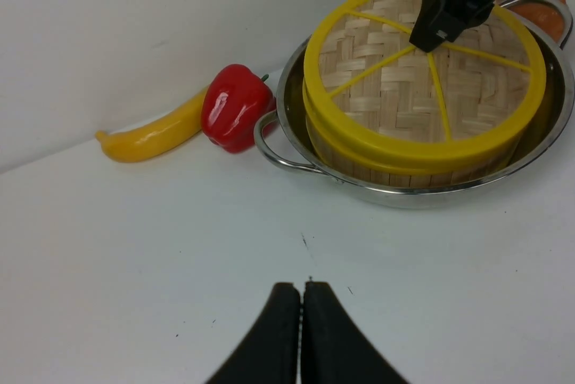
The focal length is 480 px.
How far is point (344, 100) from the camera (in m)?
0.435
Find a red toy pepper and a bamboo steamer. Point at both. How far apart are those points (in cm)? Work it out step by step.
Red toy pepper: pixel (239, 99), depth ≈ 51.1 cm
Bamboo steamer: pixel (419, 115), depth ≈ 41.3 cm
Difference in the image plane ≈ 16.8 cm
Depth difference = 51.1 - 41.3 = 9.8 cm
Total distance = sqrt(difference in the image plane^2 + depth difference^2) = sqrt(16.8^2 + 9.8^2) = 19.4 cm
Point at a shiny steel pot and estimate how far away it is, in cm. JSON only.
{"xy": [401, 198], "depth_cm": 41.5}
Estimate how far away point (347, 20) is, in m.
0.487
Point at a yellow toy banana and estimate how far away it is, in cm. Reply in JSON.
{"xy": [133, 145], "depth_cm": 54.9}
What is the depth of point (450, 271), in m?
0.427
